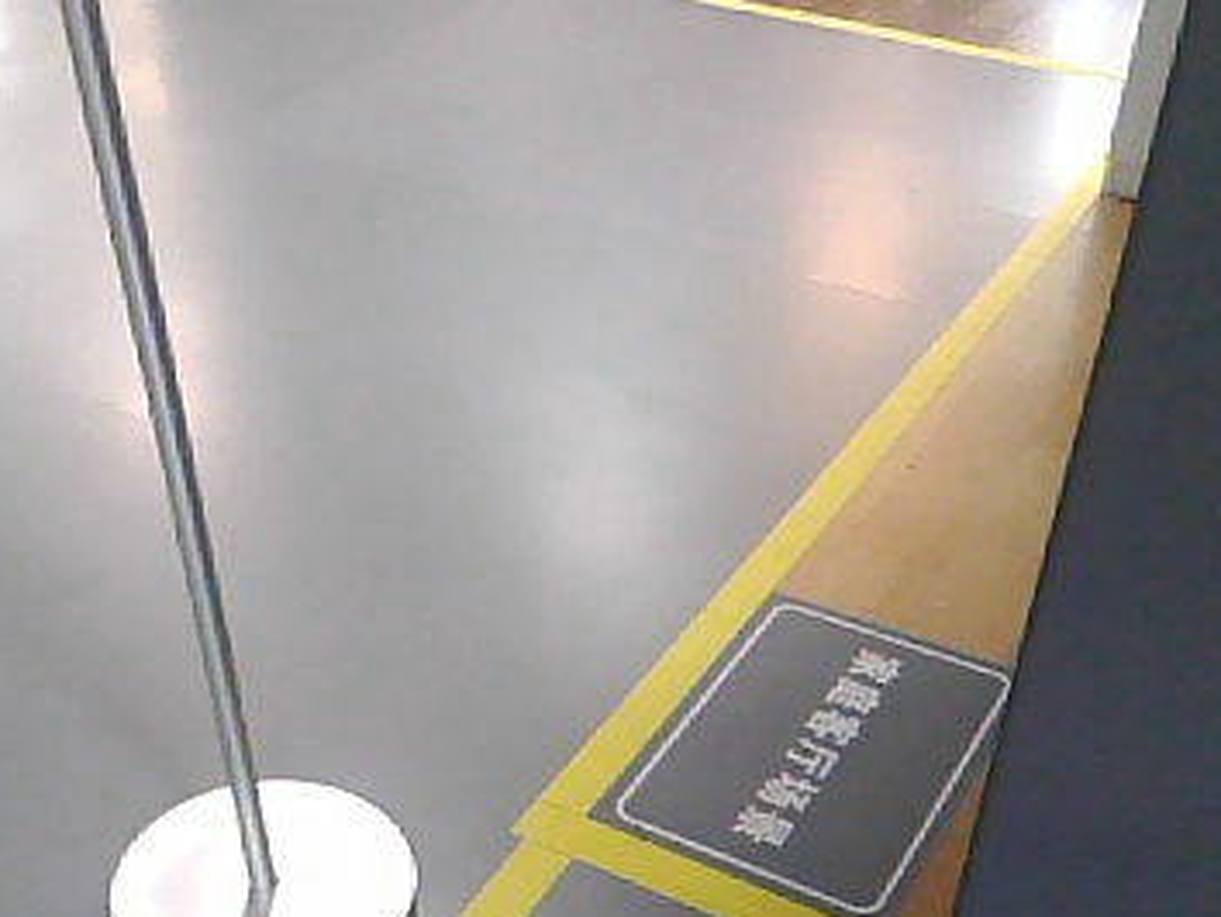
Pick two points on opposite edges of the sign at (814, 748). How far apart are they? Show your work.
Physical span ≈ 29.9 cm
Endpoints: (691, 698), (953, 805)
Span in pixels = √((953 - 691)² + (805 - 698)²) = 283 px
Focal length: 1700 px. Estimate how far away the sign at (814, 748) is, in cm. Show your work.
Distance from the camera = focal length · physical span / span in pixels = 1700 · 29.9 / 283 = 179.6 cm
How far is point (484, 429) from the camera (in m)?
2.280
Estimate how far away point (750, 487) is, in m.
2.156
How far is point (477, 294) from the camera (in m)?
2.584
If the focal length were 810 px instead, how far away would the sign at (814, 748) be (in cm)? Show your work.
Distance from the camera = focal length · physical span / span in pixels = 810 · 29.9 / 283 = 85.6 cm
